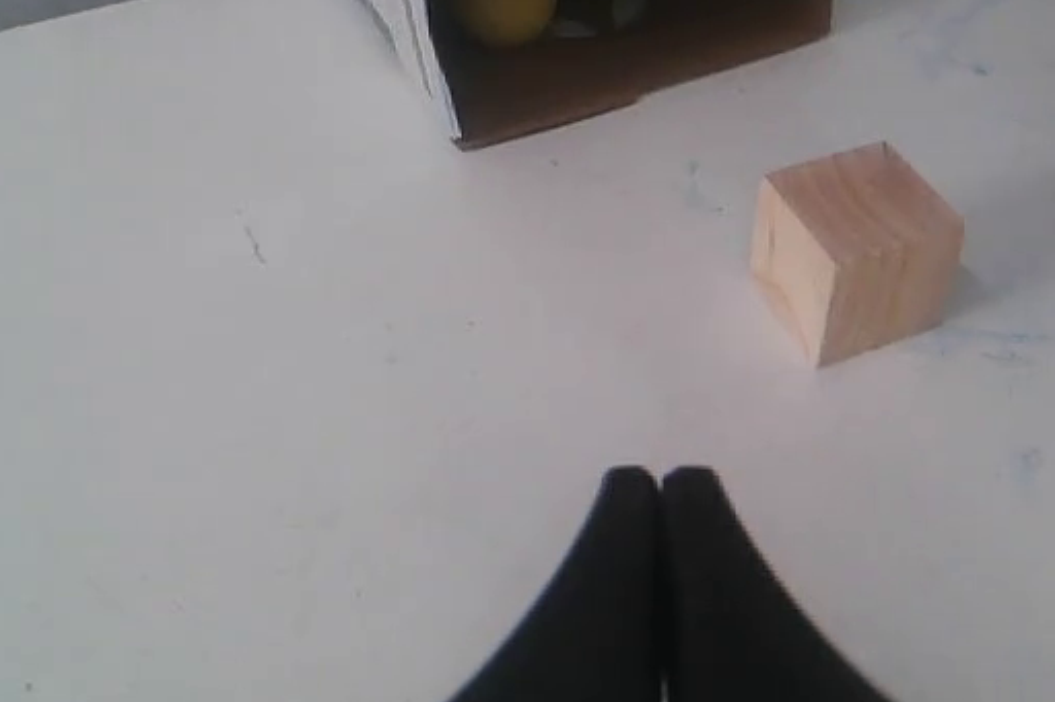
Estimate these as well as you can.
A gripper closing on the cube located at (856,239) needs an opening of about 9 cm.
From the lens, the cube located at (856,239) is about 39 cm away.
